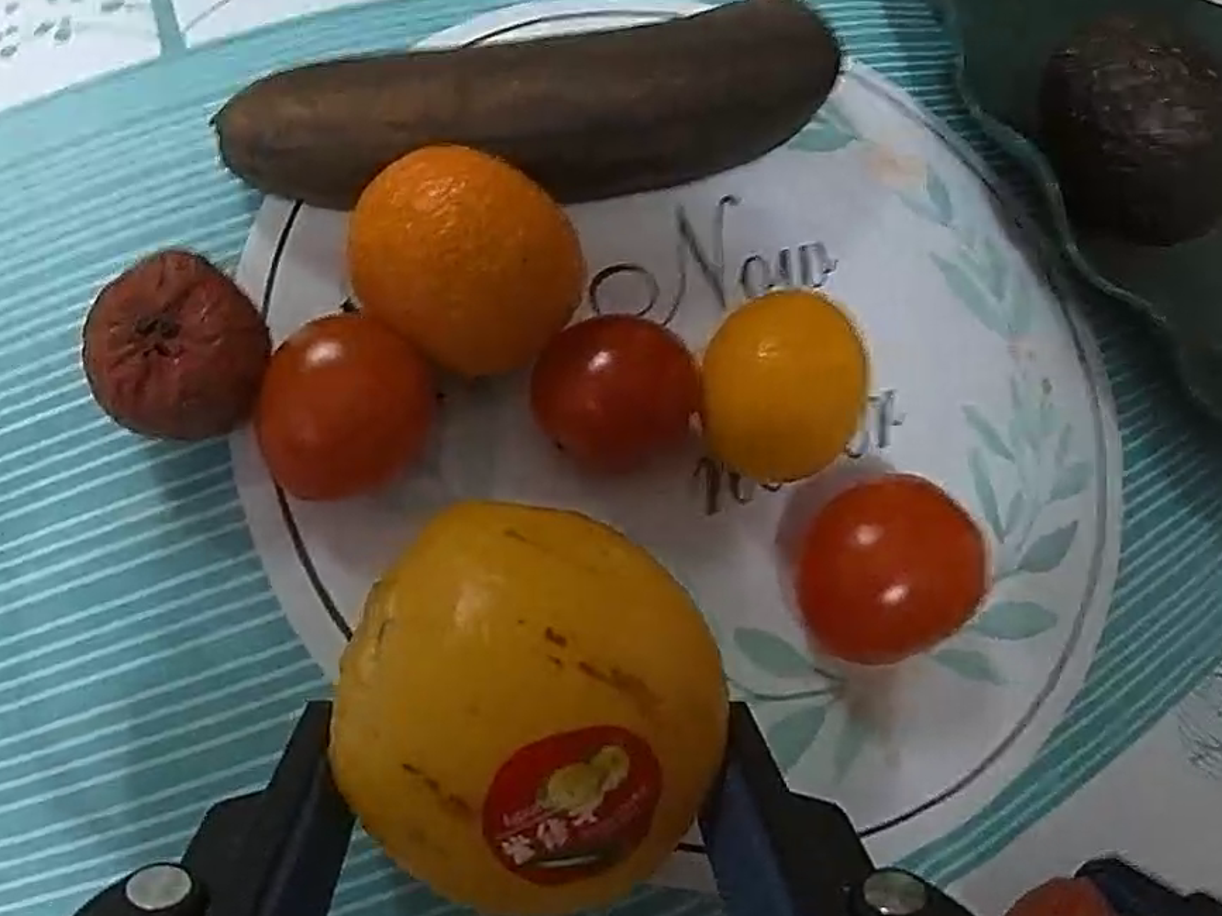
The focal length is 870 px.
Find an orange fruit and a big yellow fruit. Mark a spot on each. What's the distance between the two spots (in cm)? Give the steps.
Orange fruit: at (460, 254), depth ≈ 12.7 cm
Big yellow fruit: at (530, 719), depth ≈ 8.6 cm
Gap across the image ≈ 6.0 cm
Depth gap = 12.7 − 8.6 = 4.1 cm
Total distance = √(gap across the image² + depth gap²) = √(6.0² + 4.1²) = 7.3 cm
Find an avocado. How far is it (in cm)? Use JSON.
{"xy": [1140, 120], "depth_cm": 14.6}
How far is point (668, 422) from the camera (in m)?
0.141
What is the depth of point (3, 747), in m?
0.127
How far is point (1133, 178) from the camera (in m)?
0.156
